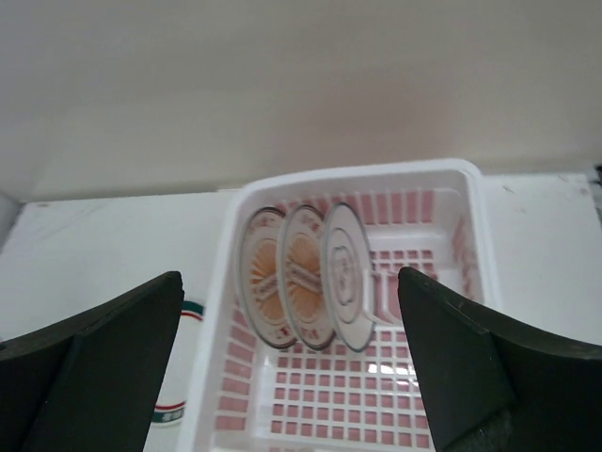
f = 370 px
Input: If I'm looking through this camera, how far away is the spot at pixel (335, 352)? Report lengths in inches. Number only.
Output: 19.5
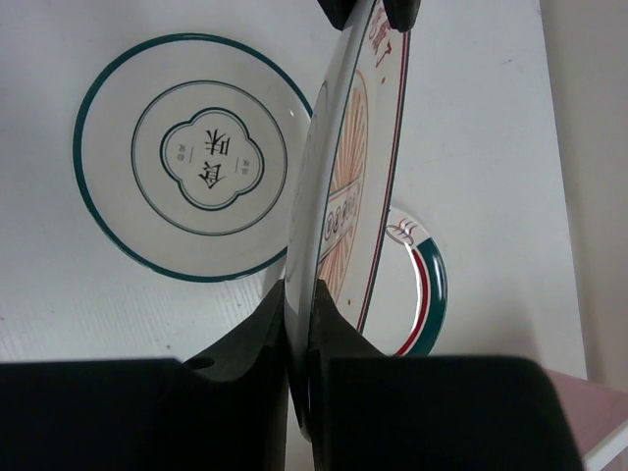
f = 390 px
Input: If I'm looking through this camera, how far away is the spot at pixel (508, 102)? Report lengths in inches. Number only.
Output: 16.7
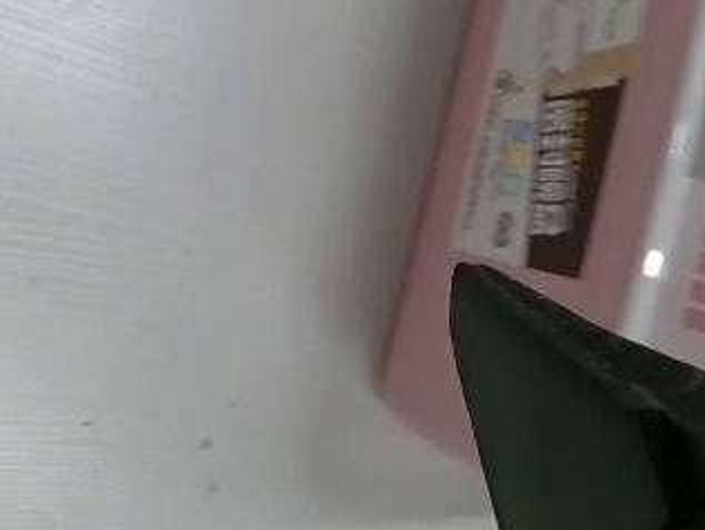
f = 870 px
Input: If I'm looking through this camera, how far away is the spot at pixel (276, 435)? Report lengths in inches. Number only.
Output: 18.3
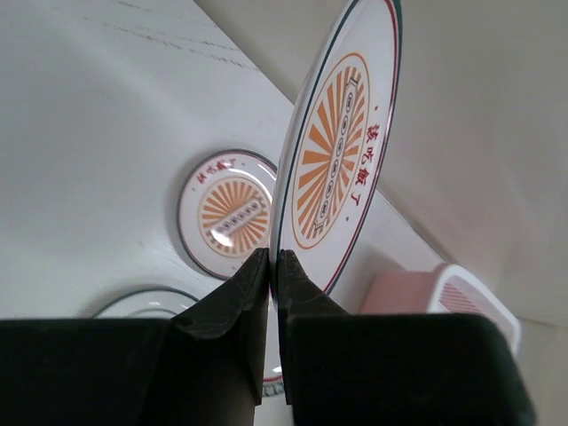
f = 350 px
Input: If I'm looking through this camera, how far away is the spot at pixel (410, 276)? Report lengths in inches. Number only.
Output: 22.6
